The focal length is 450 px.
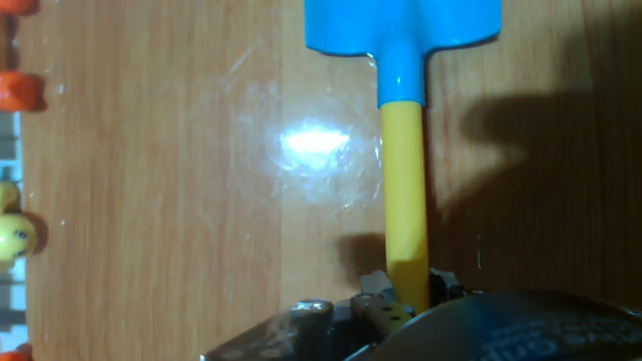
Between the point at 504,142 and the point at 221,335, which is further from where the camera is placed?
the point at 221,335

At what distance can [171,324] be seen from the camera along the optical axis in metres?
0.280

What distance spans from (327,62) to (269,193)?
0.268 ft

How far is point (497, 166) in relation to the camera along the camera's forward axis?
24.9 cm

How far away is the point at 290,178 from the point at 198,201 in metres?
0.058

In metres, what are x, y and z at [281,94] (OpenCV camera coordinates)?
(-0.027, -0.051, 0.260)

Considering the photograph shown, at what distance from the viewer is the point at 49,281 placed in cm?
28.8

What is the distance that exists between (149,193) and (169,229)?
0.081 feet

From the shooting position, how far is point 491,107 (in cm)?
24.7

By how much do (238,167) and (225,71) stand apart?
0.056 m

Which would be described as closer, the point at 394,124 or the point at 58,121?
the point at 394,124

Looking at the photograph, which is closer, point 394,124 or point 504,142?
point 394,124

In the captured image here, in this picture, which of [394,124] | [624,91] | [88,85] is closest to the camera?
[394,124]

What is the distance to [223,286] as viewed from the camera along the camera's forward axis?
0.274m

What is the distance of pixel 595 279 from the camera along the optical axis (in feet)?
0.810

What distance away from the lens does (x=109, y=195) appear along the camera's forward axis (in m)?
0.278

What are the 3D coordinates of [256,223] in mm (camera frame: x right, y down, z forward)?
(-42, 23, 268)

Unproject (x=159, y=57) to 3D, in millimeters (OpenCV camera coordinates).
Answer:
(-98, -74, 267)

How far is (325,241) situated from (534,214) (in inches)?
4.57

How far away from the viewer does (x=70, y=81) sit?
27.5cm

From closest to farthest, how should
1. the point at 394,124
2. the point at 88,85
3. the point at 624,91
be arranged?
the point at 394,124
the point at 624,91
the point at 88,85

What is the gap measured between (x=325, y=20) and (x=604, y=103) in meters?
0.153

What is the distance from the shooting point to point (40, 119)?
0.280m
